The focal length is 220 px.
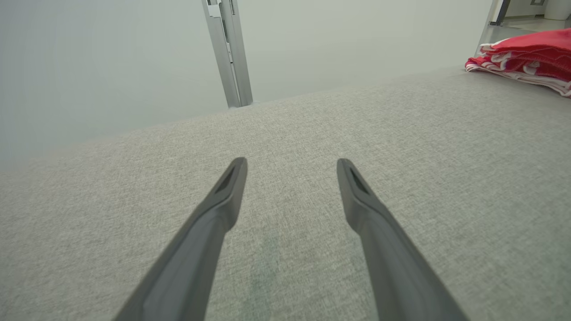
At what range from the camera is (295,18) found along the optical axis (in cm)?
56.2

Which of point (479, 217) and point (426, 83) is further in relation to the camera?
point (426, 83)

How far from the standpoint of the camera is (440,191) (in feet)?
0.485

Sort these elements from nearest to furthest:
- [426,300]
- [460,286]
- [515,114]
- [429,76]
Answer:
[426,300] → [460,286] → [515,114] → [429,76]

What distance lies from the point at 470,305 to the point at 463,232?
0.136 feet

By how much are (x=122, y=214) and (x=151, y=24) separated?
19.31 inches

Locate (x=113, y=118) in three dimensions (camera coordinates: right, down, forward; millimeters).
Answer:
(-436, -88, 538)

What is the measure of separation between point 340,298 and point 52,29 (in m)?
0.671

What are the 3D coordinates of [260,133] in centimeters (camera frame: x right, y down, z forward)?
(-2.6, -2.1, 23.2)

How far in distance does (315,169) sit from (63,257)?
179 mm

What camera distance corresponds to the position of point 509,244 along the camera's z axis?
0.115m

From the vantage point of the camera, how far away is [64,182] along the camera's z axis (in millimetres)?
191

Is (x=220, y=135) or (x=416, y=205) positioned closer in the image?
(x=416, y=205)

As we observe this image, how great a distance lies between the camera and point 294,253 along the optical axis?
0.121 meters

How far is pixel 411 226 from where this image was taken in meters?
0.129

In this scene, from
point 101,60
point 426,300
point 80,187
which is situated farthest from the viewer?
point 101,60

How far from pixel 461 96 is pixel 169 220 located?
35.2 centimetres

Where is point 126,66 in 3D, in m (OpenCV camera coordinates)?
(-0.367, -0.202, 0.492)

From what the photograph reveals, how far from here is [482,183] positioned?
0.494 ft

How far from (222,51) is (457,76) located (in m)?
0.504

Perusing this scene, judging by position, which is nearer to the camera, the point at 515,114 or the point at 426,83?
the point at 515,114

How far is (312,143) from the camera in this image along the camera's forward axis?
205 mm

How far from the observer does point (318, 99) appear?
31.0 centimetres
